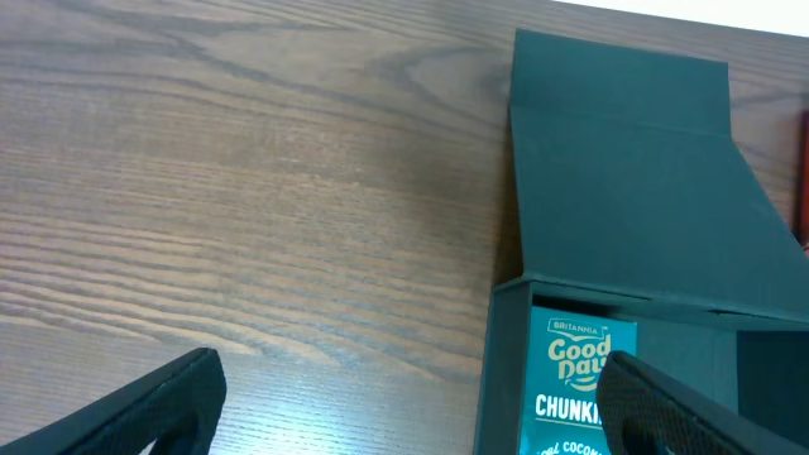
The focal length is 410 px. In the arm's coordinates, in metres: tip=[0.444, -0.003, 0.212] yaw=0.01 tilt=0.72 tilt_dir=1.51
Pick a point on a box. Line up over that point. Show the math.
Box: pixel (659, 245)
Where the gripper would land: (387, 348)
Offset right in the image ≈ 0.177 m
Offset up in the image ≈ 0.067 m
Image right, in the arm's axes = (cos(yaw), sin(yaw)) = (cos(0.01), sin(0.01)) = (1.000, 0.010)
Image up, in the arm's axes = (-sin(yaw), cos(yaw)) = (-0.010, 1.000)
Move = offset right · image right + offset up · image up = 0.177 · (1.000, 0.010) + 0.067 · (-0.010, 1.000) = (0.176, 0.069) m
Target = tip + move = (0.444, -0.003) + (0.176, 0.069) = (0.620, 0.066) m
Length of the move = √(0.176² + 0.069²) = 0.189 m
Lined up already (within 0.02 m)? 0.189 ≥ 0.02, so no
